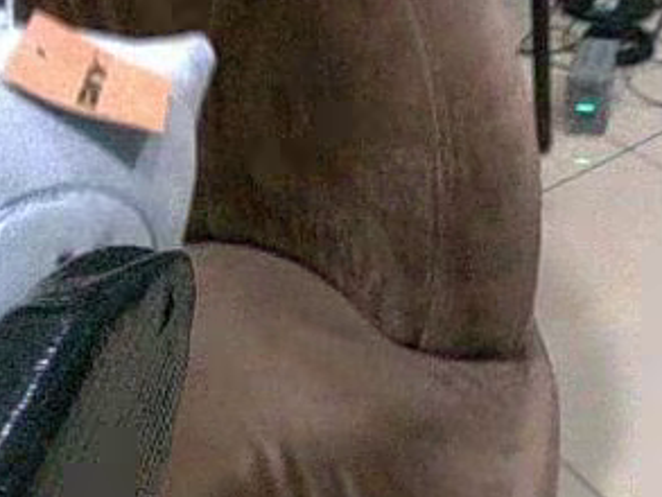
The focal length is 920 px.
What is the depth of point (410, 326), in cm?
69.0
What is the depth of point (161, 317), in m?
0.092
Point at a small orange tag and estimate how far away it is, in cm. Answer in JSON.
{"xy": [59, 68], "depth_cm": 32.3}
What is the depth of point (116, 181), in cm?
33.0
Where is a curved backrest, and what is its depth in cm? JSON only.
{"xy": [367, 152], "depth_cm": 65.5}
